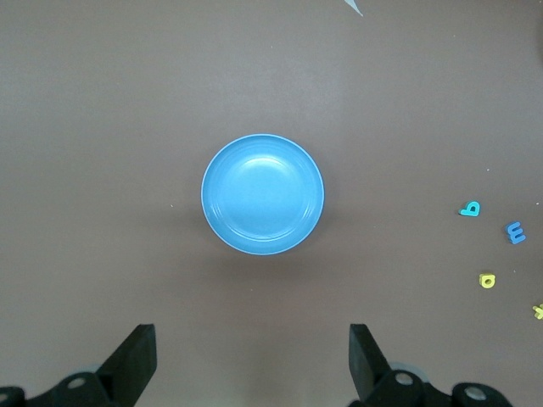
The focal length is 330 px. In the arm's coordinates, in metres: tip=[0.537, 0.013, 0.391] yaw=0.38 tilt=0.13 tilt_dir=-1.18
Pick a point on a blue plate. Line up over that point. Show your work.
Blue plate: at (263, 188)
Going straight down, the gripper lands at: (267, 193)
Gap right in the picture ≈ -0.006 m
Gap up in the picture ≈ 0.008 m
Picture right, in the arm's axes = (cos(yaw), sin(yaw)) = (cos(0.38), sin(0.38)) = (0.929, 0.371)
Picture up, in the arm's axes = (-sin(yaw), cos(yaw)) = (-0.371, 0.929)
Move = gap right × picture right + gap up × picture up = -0.006 × (0.929, 0.371) + 0.008 × (-0.371, 0.929) = (-0.009, 0.005) m
Goal = tip + move = (0.537, 0.013) + (-0.009, 0.005) = (0.528, 0.018) m
Length of the move = √((-0.009)² + 0.005²) = 0.010 m
Lined up already (within 0.02 m)? 0.010 < 0.02, so yes
